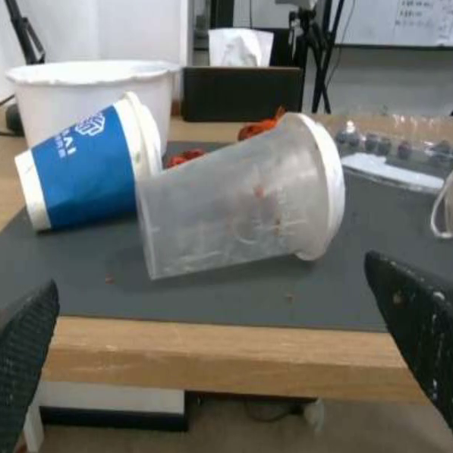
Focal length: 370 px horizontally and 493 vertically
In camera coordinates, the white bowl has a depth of sixteen inches.
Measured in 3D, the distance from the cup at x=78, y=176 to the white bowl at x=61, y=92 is five inches.
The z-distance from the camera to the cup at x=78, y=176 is thirteen inches.
